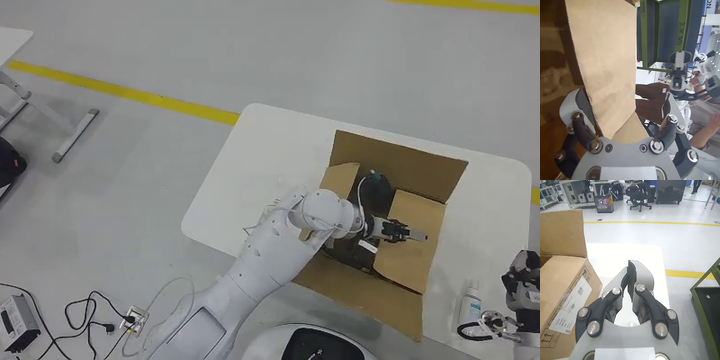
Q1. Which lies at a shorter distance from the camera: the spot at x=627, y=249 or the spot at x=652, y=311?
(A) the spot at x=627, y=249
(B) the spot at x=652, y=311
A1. (B)

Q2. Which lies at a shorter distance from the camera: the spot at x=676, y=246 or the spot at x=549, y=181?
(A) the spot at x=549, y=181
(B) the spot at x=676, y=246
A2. (B)

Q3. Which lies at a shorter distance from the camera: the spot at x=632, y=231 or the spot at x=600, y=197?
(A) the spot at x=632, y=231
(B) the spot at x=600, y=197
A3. (A)

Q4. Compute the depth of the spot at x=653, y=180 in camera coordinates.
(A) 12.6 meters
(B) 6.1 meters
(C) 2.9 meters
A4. (C)

